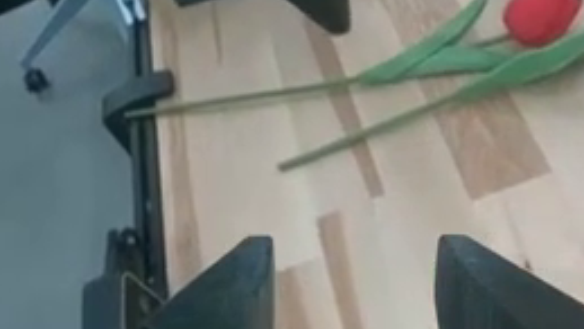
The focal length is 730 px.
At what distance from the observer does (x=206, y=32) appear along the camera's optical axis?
0.586 meters

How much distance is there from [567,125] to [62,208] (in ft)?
5.190

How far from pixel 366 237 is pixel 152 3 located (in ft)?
1.098

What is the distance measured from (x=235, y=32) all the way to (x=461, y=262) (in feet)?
1.623

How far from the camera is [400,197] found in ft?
1.395

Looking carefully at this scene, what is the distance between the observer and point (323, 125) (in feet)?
1.576

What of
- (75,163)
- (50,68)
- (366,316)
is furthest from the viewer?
(50,68)

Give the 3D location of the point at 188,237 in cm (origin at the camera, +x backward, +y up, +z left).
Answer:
(-46.4, -4.6, 6.6)

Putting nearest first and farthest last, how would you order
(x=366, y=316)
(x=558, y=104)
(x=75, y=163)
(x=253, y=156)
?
(x=366, y=316) → (x=558, y=104) → (x=253, y=156) → (x=75, y=163)

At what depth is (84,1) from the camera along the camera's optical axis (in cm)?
219.9

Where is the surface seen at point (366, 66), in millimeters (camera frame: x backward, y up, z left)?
(-498, 67, -50)

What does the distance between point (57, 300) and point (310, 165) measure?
132.1 cm

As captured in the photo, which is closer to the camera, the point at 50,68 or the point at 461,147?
the point at 461,147

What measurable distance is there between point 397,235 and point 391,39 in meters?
0.158

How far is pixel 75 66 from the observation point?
85.19 inches

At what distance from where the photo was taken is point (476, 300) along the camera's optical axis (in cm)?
8.8

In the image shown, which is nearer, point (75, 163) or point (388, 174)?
point (388, 174)

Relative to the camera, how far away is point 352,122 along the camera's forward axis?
1.552 ft

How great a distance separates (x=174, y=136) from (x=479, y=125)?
8.46 inches

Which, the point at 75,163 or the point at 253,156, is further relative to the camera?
the point at 75,163

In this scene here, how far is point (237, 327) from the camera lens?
75mm

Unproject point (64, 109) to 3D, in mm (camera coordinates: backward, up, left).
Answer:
(-2056, 156, 643)

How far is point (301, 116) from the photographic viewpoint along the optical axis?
0.494 m
